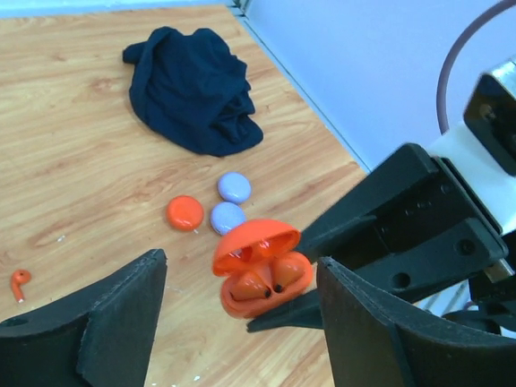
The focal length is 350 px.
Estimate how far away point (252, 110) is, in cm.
58.8
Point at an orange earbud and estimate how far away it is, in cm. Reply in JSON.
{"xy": [21, 277], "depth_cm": 35.2}
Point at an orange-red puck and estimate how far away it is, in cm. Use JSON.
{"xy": [185, 214], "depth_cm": 45.0}
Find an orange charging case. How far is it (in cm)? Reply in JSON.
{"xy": [253, 244], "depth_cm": 16.4}
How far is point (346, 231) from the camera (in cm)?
19.2
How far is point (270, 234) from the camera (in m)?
0.165
